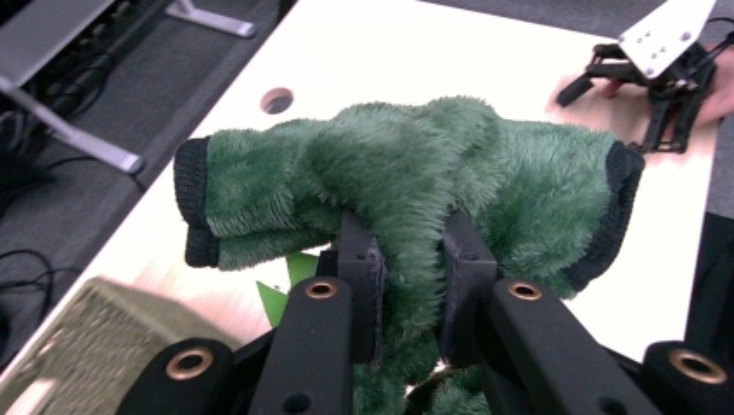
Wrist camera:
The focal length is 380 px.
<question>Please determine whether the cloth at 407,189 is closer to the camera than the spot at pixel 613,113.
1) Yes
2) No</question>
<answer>1</answer>
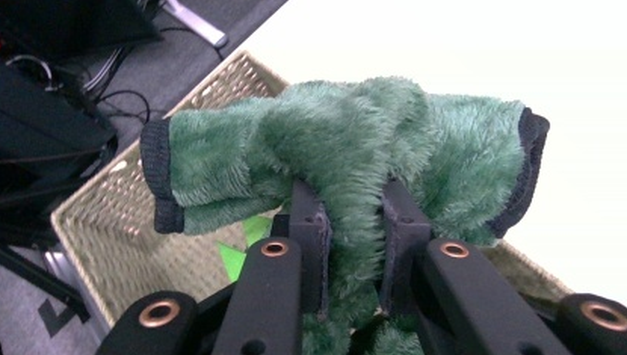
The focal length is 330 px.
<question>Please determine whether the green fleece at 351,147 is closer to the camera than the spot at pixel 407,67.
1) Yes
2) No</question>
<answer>1</answer>
